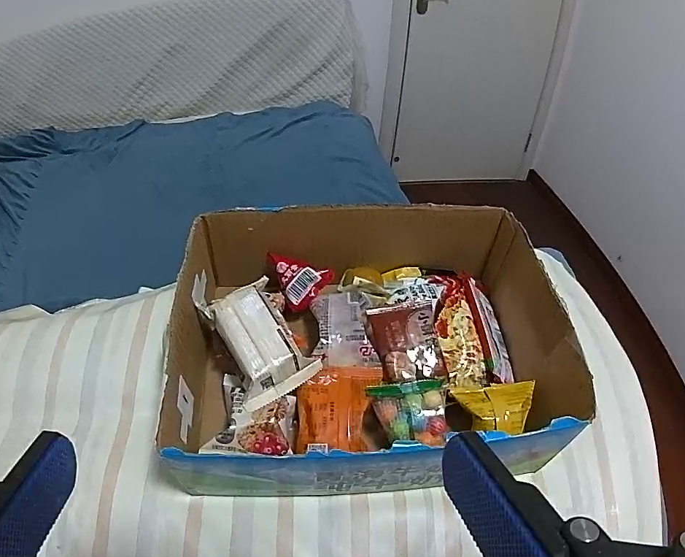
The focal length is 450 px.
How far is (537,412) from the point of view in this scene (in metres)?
0.39

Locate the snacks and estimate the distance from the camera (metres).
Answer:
(364, 362), 0.423 metres

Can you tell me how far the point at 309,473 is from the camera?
12.10 inches

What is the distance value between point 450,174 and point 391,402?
206.3cm

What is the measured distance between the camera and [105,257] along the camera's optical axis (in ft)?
3.46

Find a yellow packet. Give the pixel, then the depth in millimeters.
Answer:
[495,402], 388 millimeters

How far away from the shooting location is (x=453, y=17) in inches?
63.00

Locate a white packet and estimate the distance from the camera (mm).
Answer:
[254, 333], 396 mm

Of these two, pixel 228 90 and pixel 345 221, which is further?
pixel 228 90

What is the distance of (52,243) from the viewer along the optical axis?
3.453 feet

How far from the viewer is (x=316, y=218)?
465 mm

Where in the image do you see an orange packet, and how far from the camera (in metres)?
(335,406), 0.391 metres

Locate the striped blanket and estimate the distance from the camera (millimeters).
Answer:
(79, 391), 395 millimeters

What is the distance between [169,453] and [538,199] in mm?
2369

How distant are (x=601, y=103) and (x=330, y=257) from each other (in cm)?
183.3

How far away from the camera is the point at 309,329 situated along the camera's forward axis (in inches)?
18.36

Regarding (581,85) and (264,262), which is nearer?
(264,262)

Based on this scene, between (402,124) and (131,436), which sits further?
(402,124)

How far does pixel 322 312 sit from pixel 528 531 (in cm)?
37.8

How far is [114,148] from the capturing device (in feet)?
4.62

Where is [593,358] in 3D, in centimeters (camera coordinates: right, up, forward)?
(30.2, -8.8, 46.5)

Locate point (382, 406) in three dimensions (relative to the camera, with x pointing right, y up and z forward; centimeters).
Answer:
(3.8, -11.3, 38.7)

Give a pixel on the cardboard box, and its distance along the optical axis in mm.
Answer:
(182, 362), 360 mm
